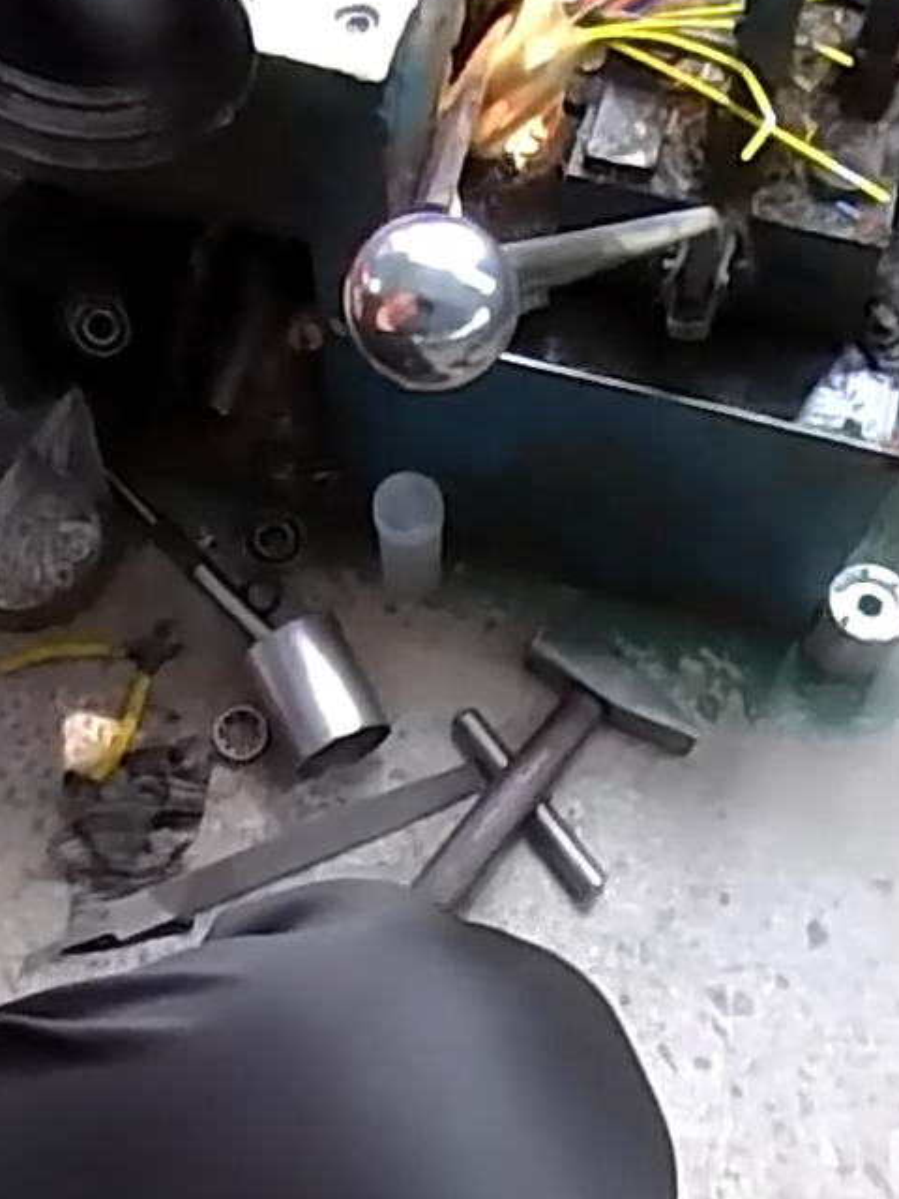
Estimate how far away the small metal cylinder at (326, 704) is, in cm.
85.7
